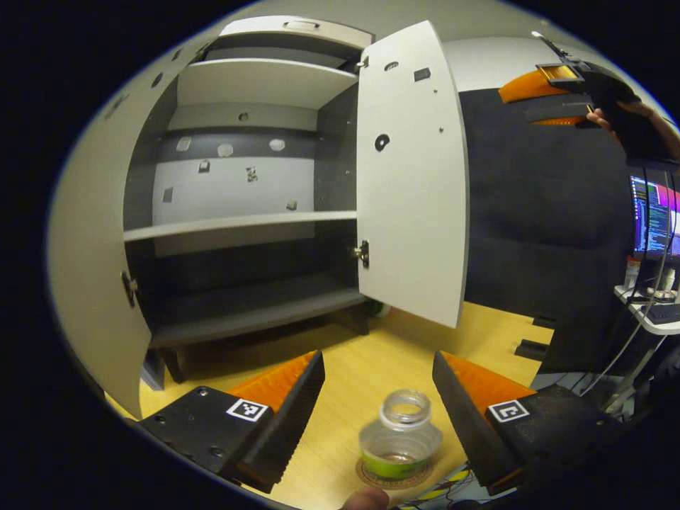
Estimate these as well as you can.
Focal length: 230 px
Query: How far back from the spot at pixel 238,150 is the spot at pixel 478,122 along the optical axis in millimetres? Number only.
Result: 369
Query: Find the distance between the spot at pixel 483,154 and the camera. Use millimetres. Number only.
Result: 930
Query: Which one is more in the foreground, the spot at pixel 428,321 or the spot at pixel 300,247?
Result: spot at pixel 428,321
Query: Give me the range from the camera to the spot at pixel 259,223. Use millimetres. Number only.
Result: 352
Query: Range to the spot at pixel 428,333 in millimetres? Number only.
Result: 518
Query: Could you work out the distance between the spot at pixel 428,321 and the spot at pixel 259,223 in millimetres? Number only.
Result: 516
